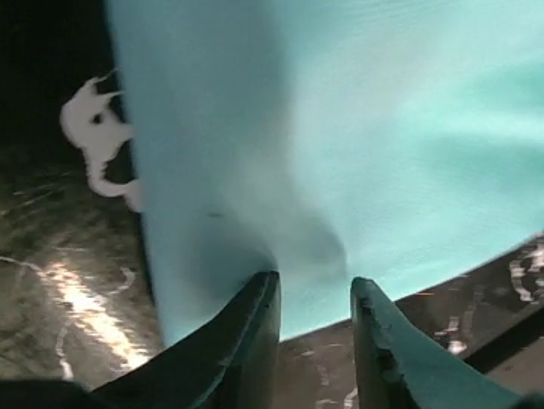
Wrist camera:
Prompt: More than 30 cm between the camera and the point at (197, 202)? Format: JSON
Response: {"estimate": false}

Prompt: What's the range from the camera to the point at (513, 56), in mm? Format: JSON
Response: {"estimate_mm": 144}

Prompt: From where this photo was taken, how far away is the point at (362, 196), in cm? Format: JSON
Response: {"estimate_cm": 15.6}

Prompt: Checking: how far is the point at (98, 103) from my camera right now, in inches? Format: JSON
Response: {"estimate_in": 4.7}

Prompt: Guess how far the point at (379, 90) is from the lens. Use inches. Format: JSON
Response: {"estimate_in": 5.4}

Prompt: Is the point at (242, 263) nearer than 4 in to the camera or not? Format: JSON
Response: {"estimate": false}

